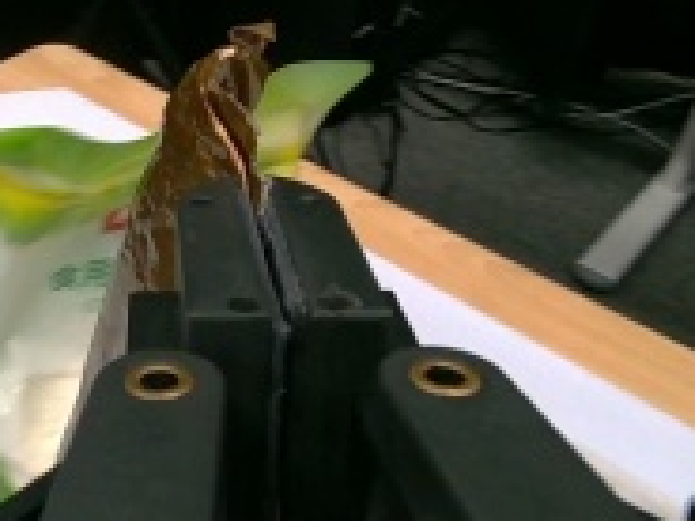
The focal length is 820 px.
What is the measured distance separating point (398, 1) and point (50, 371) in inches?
67.91

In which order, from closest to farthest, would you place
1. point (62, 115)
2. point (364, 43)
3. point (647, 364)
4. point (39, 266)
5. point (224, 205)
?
point (224, 205), point (39, 266), point (647, 364), point (62, 115), point (364, 43)

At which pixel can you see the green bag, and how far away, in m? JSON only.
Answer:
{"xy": [24, 303], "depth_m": 0.268}

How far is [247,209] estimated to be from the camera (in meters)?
0.105

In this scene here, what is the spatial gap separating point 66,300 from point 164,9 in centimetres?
143.1

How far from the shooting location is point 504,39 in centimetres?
197.4

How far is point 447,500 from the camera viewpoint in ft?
0.202

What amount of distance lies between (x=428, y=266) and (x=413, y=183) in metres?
1.192

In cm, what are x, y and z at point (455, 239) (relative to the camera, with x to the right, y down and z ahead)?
(6.4, -1.4, 54.0)

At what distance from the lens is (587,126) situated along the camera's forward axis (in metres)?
1.943

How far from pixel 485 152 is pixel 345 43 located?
0.376 metres

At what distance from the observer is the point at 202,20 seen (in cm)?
169.4

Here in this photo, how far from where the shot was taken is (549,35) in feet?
5.827

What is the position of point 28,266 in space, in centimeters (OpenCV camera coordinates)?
(-10.3, 0.2, 25.3)

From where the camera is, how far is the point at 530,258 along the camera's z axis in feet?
5.163

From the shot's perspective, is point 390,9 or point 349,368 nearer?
point 349,368

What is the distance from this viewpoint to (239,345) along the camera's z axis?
78mm

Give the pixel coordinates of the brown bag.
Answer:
[205,130]

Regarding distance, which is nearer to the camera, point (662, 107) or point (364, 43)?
point (364, 43)
